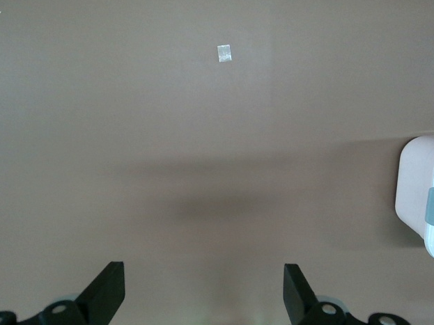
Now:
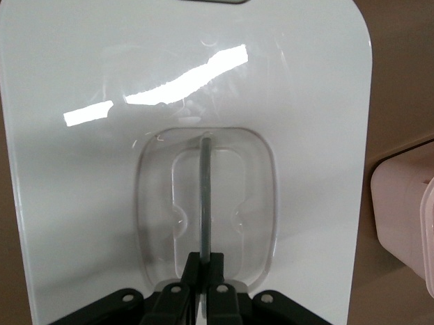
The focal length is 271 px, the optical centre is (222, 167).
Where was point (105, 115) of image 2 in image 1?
out of view
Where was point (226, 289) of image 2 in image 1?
on the gripper
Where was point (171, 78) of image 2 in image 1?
out of view
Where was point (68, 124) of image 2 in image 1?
out of view
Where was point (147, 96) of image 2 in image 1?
out of view
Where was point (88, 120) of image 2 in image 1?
out of view
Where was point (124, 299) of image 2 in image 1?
on the gripper
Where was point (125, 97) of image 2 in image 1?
out of view
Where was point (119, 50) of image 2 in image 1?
out of view
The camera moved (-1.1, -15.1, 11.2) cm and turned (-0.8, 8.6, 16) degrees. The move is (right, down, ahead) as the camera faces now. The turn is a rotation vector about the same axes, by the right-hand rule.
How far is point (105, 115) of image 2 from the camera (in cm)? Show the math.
Match in image 1: out of view, so can't triangulate
Estimated depth: about 16.3 cm
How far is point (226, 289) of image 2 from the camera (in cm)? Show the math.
Match in image 1: it moves with the camera, so can't triangulate
Estimated depth: about 11.8 cm
